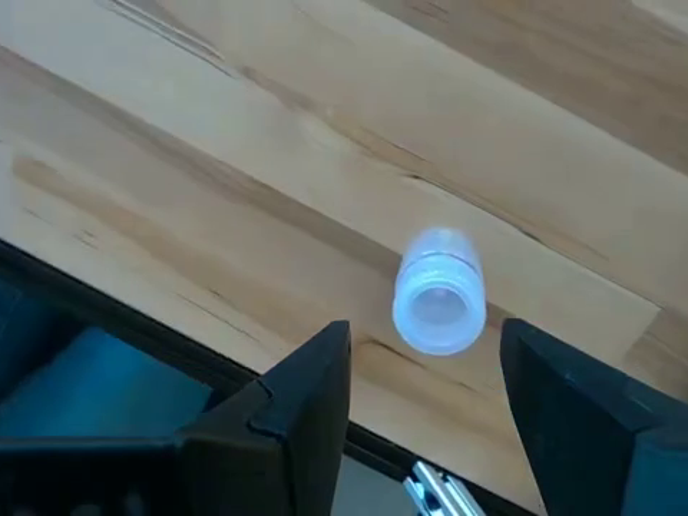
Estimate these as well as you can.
depth excess of the spot at pixel column 535, row 307 over the spot at pixel column 308, row 361: 12.7 cm
more distant of the spot at pixel column 566, row 399 / the spot at pixel column 317, row 86: The spot at pixel column 317, row 86
the spot at pixel column 201, row 32 depth estimate: 20.5 cm
distance from camera to the spot at pixel column 424, row 238: 20.9 cm
camera-to-spot at pixel column 538, row 115 distance: 18.4 cm
